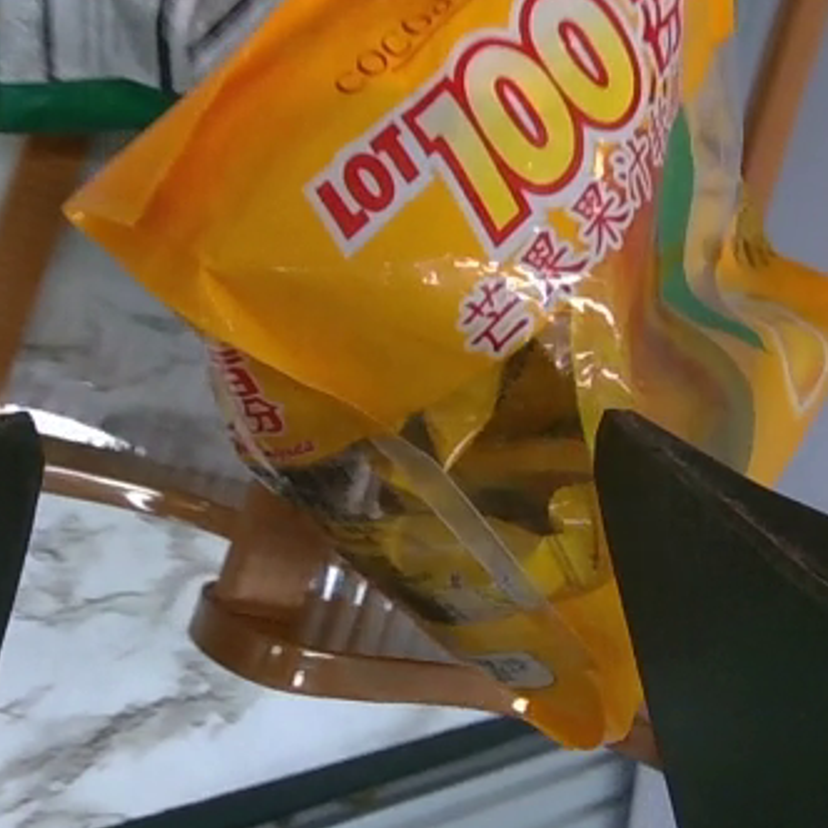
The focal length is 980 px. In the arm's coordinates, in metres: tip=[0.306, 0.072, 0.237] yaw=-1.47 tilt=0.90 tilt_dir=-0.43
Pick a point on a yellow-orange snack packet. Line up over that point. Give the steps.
Yellow-orange snack packet: at (482, 203)
Going straight down, the gripper lands at: (297, 430)
Error right in the image ≈ 0.022 m
Error up in the image ≈ 0.034 m
Image right, in the arm's axes = (cos(yaw), sin(yaw)) = (cos(-1.47), sin(-1.47)) = (0.101, -0.995)
Image up, in the arm's axes = (-sin(yaw), cos(yaw)) = (0.995, 0.101)
Move = error right × image right + error up × image up = 0.022 × (0.101, -0.995) + 0.034 × (0.995, 0.101) = (0.036, -0.018) m
Target = tip + move = (0.306, 0.072) + (0.036, -0.018) = (0.342, 0.054) m
Distance to move = √(0.036² + (-0.018)²) = 0.040 m
Lined up before the move (within 0.02 m)? 0.040 ≥ 0.02, so no
